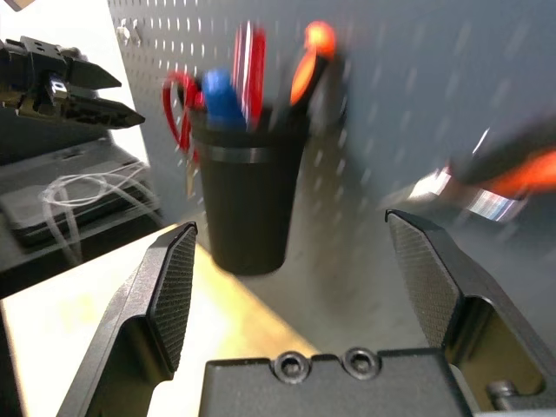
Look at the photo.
**How far from the camera would you say point (63, 354) is? Answer in a sentence.**
The distance from the camera to point (63, 354) is 40.4 centimeters.

**Could you estimate how far point (424, 43) is from the camera? Answer in a sentence.**
Seen from the camera, point (424, 43) lies at a depth of 17.8 centimeters.

**I'd like to know which is nearer the camera: point (310, 92) or point (323, 212). Answer in a sentence.**
Between point (310, 92) and point (323, 212), the one closer to the camera is point (310, 92).

**Which object, point (512, 261) or point (262, 249), has more distance to the camera? Answer in a sentence.**
For point (512, 261) versus point (262, 249), the deeper object is point (262, 249).

